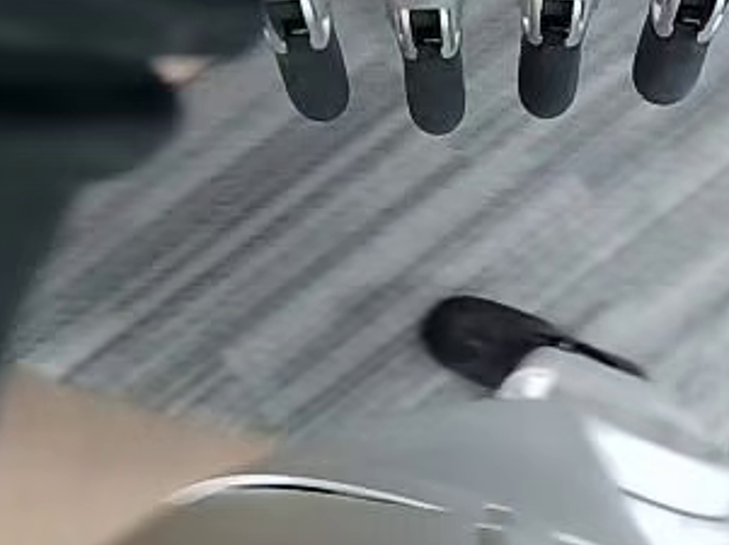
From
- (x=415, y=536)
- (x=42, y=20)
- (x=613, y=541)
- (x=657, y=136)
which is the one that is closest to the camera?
(x=42, y=20)

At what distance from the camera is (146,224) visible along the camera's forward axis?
0.667 metres

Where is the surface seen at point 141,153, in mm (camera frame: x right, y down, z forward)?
(-21, -11, 73)

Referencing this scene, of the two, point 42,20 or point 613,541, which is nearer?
point 42,20

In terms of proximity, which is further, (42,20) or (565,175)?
(565,175)

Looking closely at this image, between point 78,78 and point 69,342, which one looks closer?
point 78,78

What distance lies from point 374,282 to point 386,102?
0.507 ft

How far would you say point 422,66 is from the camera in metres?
0.176

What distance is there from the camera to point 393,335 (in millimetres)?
633

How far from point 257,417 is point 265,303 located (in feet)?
0.313

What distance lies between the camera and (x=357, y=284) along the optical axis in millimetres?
642

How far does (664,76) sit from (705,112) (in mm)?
502

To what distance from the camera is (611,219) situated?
24.39 inches

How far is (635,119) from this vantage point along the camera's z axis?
625mm

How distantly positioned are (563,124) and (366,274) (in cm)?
20.8

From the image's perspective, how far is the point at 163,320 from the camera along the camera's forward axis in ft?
2.155

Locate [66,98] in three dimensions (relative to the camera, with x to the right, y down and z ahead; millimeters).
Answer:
(-23, -14, 62)

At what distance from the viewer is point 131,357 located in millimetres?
656

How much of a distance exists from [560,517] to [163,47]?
169 millimetres

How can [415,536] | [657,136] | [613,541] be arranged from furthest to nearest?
[657,136]
[613,541]
[415,536]

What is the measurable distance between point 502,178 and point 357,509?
497mm

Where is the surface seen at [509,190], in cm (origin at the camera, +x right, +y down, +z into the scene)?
(12.2, -6.9, 63.3)

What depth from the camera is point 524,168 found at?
633 millimetres
